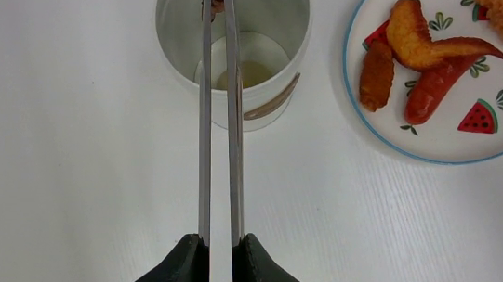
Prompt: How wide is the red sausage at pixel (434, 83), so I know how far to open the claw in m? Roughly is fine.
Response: 0.03 meters.

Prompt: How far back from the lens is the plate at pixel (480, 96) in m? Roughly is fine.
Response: 0.35 meters.

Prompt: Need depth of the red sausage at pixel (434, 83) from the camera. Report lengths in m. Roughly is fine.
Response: 0.33 meters.

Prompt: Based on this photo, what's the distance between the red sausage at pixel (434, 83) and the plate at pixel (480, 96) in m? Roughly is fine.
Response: 0.06 meters.

